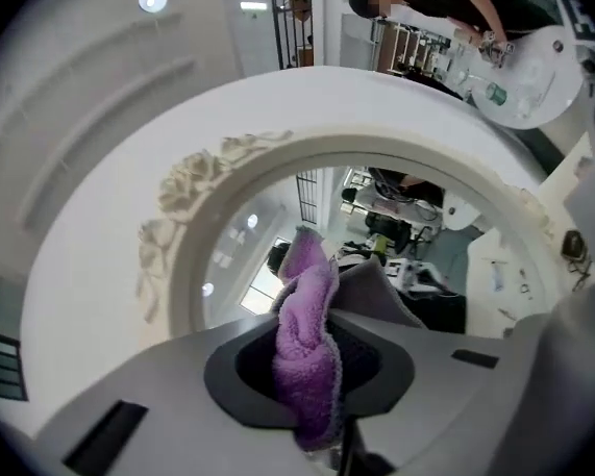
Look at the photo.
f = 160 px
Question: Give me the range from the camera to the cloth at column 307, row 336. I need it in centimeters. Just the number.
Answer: 7.6

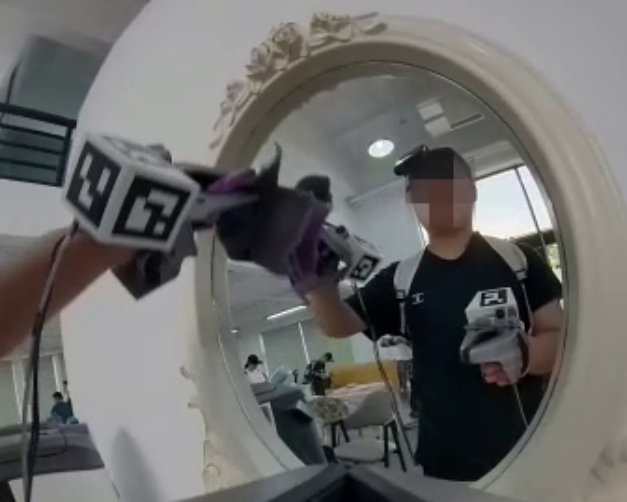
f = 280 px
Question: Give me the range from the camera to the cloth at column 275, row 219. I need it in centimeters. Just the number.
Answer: 33.9

